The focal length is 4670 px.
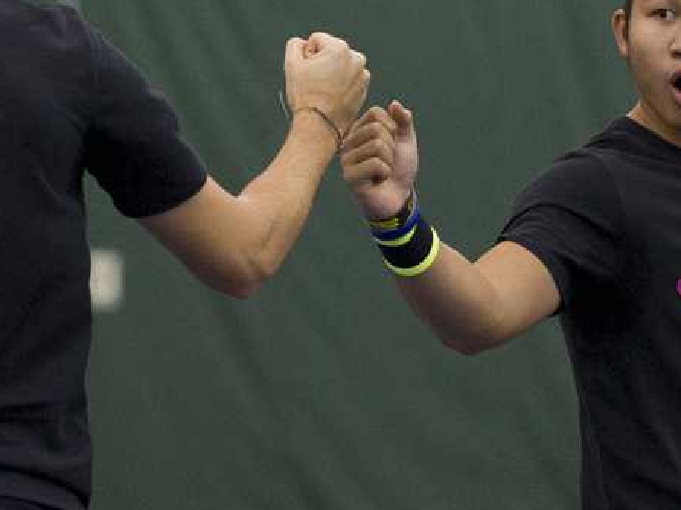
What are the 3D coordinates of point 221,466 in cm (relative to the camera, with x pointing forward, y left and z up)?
(1446, 37, -65)

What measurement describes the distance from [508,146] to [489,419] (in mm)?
942

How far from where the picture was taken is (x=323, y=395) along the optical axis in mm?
14712

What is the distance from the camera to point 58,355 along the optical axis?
5.28 m

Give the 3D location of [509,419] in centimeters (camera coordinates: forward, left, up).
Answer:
(1527, -55, -54)

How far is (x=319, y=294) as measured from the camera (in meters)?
14.8

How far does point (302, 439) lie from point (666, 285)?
845 centimetres

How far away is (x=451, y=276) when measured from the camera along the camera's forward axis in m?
5.82

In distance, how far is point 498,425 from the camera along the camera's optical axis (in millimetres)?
15240

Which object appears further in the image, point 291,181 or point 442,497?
point 442,497

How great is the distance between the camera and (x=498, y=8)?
51.0 feet

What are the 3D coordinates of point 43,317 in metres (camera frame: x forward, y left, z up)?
(5.24, 0.33, -0.07)

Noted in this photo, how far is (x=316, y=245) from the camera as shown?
14.8 m

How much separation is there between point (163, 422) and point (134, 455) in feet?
0.48

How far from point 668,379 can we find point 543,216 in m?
0.28

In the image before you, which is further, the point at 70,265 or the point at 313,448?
the point at 313,448

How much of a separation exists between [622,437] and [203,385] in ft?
27.2

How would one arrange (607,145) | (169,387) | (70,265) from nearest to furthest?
(70,265) → (607,145) → (169,387)

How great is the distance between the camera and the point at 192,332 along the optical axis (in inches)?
568

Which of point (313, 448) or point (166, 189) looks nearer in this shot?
point (166, 189)

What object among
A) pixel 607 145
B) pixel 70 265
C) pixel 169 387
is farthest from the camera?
pixel 169 387

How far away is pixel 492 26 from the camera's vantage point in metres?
15.5

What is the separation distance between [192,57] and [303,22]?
64cm
